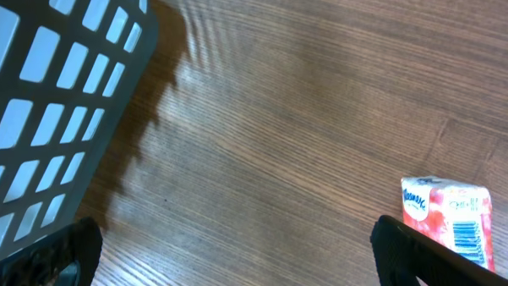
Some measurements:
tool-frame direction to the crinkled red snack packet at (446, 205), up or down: Down
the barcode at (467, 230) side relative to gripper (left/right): Right
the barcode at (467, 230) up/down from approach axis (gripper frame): 0.048 meters down
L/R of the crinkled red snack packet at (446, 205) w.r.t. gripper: Right
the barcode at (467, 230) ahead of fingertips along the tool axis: 0.048 meters
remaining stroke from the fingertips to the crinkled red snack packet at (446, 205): 0.057 meters
